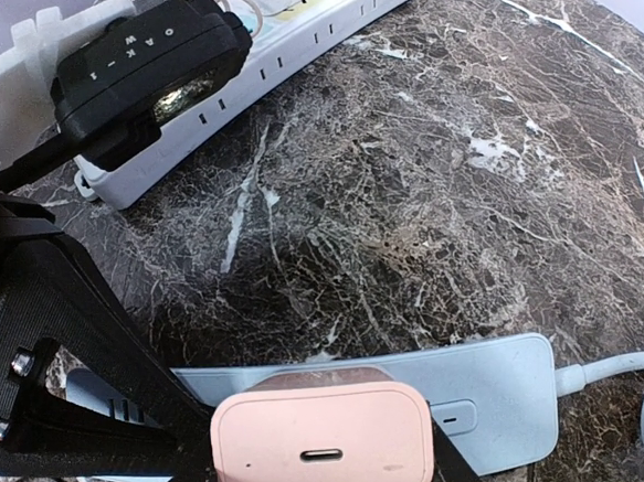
### Which sits in front relative to the camera, the white power strip located at [277, 44] or the black adapter located at [145, 72]?
the black adapter

### Kindly provide the distance between the black adapter located at [145, 72] and the white power strip located at [277, 44]. In centimeters, please.
13.3 cm

### point [622, 350] or point [44, 115] nearer to camera
point [44, 115]

### Distance to point [539, 299] exceeds distance to point [172, 59] by how much, in centimeters?
6.5 cm

### What's the depth to point [145, 453], in centimeters?
8.5 cm

### From the viewpoint of this shot, is point [276, 210] under 9.9 cm away? Return a boolean.
false

